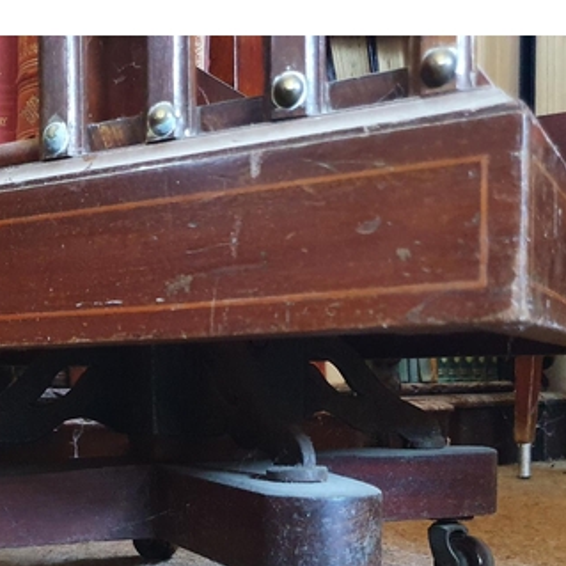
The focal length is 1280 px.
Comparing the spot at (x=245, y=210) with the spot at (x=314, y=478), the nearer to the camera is the spot at (x=245, y=210).
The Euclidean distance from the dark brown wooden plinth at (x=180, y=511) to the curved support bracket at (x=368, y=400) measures 0.198 m.
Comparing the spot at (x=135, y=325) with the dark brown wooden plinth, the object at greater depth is the dark brown wooden plinth.
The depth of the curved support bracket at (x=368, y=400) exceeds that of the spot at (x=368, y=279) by 0.333 m.
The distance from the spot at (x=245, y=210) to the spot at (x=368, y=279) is 0.081 m.
